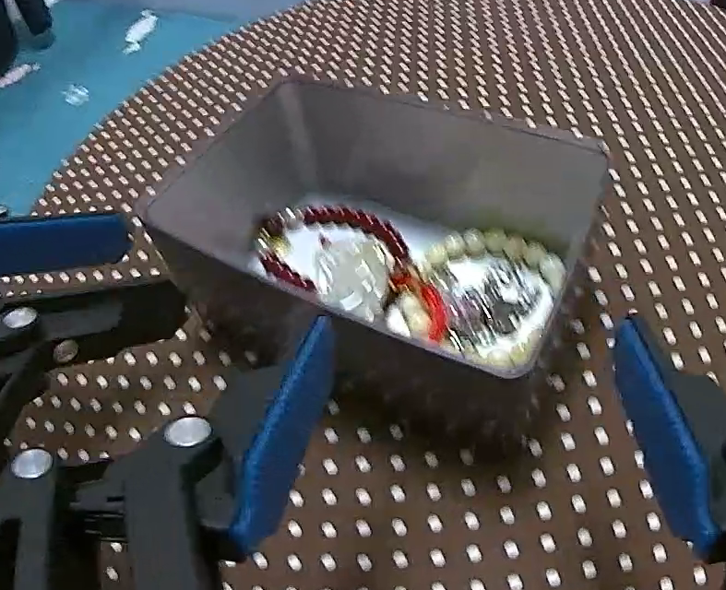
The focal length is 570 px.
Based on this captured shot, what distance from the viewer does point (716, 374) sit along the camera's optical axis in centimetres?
18.5

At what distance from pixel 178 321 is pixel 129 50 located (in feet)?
3.510

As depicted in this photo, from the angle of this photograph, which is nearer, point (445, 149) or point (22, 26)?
point (445, 149)

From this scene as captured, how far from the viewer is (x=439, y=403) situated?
6.59 inches

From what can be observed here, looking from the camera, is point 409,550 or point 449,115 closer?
point 409,550

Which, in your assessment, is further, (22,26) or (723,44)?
(22,26)

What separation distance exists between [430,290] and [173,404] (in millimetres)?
114

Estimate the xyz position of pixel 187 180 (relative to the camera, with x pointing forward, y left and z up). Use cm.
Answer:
(20.5, 6.7, 4.0)

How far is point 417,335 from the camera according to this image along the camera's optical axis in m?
0.216

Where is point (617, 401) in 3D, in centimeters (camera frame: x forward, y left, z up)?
(19.0, -8.9, -4.2)

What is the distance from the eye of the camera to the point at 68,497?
0.239 feet

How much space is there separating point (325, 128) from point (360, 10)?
0.699ft

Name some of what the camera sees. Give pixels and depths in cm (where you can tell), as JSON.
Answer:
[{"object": "pale bead bracelet", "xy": [510, 243]}, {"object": "dark red bead bracelet", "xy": [335, 220]}, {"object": "grey metal tin", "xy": [381, 156], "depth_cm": 23.7}, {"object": "pale stone pendant", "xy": [349, 276], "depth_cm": 22.4}]

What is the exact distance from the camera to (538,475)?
182mm

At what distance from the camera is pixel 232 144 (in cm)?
22.0

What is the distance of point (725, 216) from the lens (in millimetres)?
227

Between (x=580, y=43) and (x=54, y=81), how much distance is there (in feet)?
3.529

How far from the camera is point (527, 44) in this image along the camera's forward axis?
1.109ft
